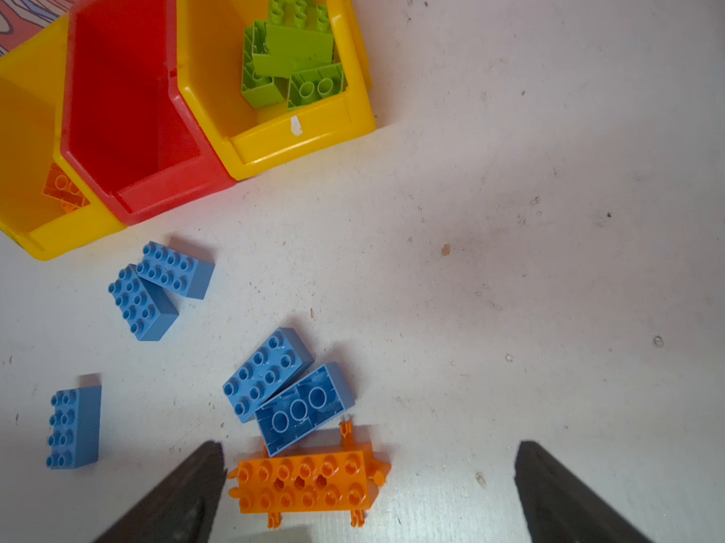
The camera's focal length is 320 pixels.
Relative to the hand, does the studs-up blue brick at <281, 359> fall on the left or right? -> left
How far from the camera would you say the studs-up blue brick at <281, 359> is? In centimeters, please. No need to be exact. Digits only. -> 22
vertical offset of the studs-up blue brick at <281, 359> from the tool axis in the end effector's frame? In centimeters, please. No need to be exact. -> 6 down
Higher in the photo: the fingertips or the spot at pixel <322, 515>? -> the fingertips
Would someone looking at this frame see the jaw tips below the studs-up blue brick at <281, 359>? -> yes
